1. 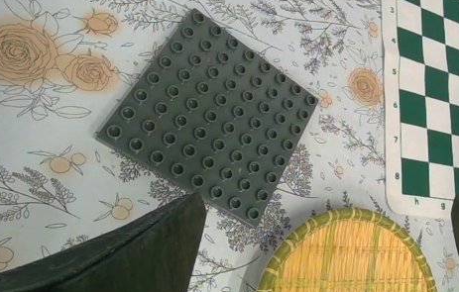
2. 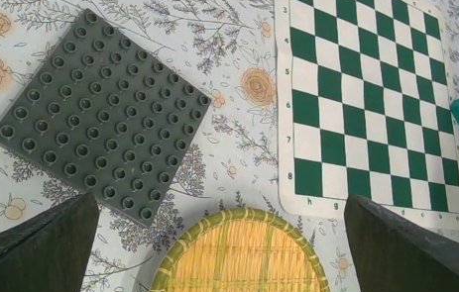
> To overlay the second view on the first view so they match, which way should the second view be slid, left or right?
right
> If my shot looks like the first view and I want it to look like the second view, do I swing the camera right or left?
right
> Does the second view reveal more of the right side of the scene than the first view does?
yes
